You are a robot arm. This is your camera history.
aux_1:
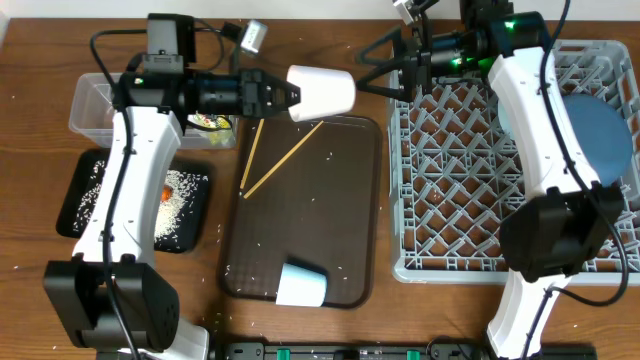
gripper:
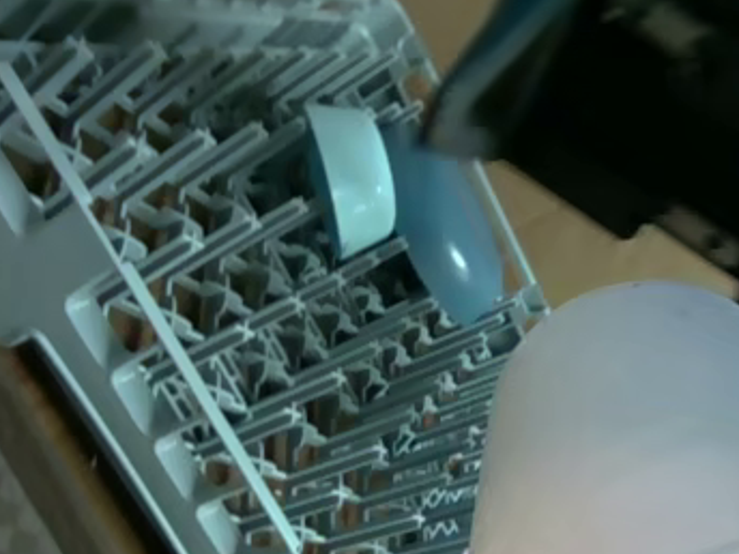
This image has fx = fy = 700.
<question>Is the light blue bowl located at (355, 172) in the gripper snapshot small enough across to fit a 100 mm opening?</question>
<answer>Yes</answer>
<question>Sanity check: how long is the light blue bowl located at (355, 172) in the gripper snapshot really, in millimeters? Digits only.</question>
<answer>103</answer>
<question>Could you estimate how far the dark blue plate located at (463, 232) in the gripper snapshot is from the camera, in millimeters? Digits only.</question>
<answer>599</answer>
